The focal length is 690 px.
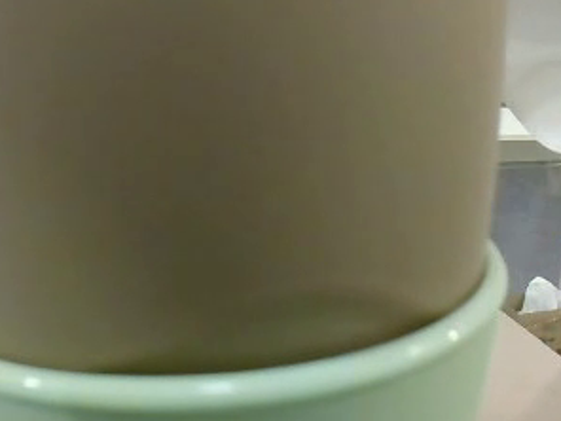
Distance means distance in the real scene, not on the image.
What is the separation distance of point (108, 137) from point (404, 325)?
3.3 centimetres

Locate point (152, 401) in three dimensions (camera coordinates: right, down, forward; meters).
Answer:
(-0.011, 0.016, 0.057)

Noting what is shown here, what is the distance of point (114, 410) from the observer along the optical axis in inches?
2.24

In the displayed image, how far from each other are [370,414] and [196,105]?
1.28 inches

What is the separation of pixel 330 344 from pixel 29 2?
0.039 meters

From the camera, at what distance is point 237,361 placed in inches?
2.35

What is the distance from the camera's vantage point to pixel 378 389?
0.062m

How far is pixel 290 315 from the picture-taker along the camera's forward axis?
60 mm

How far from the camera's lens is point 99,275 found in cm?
5.6

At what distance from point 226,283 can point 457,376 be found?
0.093ft

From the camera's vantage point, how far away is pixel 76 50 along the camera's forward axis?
0.051 meters

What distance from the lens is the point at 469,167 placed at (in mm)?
67

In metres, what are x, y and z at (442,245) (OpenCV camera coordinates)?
(0.016, 0.003, 0.066)

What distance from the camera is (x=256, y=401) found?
58 mm

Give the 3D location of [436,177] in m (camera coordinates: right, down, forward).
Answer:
(0.014, -0.003, 0.063)

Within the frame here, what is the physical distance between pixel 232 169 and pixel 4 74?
2.0cm

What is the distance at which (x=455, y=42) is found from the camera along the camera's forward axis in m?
0.061
